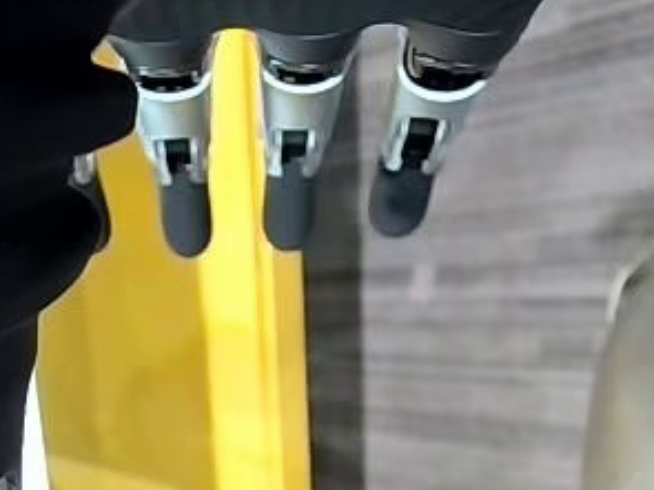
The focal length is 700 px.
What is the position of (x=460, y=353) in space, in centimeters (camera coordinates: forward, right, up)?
(67.1, 12.5, -10.4)

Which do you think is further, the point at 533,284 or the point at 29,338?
the point at 533,284

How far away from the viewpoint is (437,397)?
682mm

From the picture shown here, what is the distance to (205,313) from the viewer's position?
60.8 centimetres

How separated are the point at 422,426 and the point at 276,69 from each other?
585 mm

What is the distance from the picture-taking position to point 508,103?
651 mm

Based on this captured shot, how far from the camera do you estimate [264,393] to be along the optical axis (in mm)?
577

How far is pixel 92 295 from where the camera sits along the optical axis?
2.290 ft

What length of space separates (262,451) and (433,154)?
46.7 centimetres

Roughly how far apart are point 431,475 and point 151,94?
613 millimetres

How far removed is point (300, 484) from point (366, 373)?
0.164 meters

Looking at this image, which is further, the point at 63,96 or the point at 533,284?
the point at 533,284

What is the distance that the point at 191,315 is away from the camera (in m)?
0.618

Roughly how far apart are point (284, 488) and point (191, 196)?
1.493 feet

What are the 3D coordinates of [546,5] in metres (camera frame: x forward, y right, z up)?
(0.637, 0.175, 0.189)

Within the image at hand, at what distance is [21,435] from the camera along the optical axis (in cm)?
6.9

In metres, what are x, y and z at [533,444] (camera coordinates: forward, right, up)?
(0.635, 0.185, -0.181)

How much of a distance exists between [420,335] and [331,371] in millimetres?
110

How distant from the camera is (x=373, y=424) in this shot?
71.8 centimetres

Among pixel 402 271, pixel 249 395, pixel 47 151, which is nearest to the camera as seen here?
pixel 47 151

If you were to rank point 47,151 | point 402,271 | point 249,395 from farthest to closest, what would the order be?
point 402,271 → point 249,395 → point 47,151

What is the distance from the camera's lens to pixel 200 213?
0.595 ft
